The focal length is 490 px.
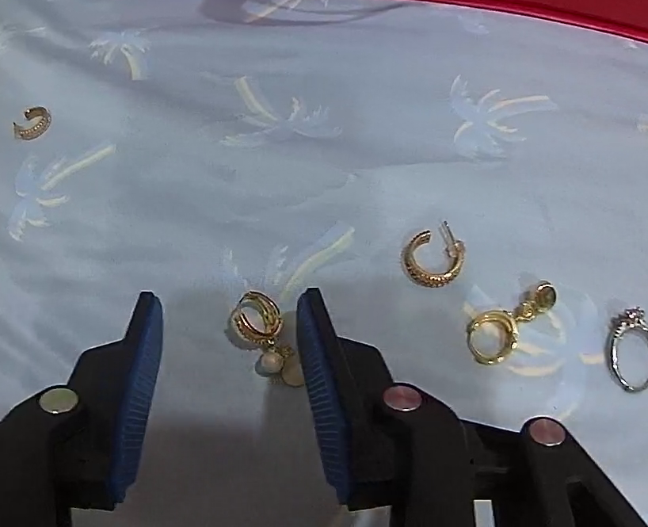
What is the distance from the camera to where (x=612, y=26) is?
20.0 centimetres

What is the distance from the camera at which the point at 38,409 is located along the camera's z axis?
0.071m

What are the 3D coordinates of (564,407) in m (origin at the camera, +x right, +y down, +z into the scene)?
(0.068, 0.042, 0.122)

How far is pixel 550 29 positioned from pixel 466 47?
51 millimetres

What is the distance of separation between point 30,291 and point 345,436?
0.403 feet

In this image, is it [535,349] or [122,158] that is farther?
[122,158]

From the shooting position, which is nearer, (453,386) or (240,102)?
(453,386)

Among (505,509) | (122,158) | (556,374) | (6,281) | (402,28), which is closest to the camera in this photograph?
(505,509)

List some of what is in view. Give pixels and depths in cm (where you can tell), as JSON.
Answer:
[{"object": "gold hoop earring", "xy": [429, 260]}, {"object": "silver ring", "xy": [633, 352]}, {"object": "charm", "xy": [505, 324], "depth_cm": 13.5}, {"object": "small gold ear cuff", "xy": [36, 118], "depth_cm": 18.9}, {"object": "gold drop earring", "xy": [264, 334], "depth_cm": 13.6}]

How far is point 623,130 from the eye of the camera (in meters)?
0.169

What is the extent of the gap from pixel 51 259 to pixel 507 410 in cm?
15.2

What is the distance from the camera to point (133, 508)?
0.113 m

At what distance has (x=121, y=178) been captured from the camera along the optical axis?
16.8 cm

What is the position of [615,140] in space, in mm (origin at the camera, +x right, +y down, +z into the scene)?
(119, -42, 167)

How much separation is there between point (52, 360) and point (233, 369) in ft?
0.188

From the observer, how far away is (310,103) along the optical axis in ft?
0.601

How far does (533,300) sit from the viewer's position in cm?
13.7

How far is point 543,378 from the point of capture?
12.7 cm
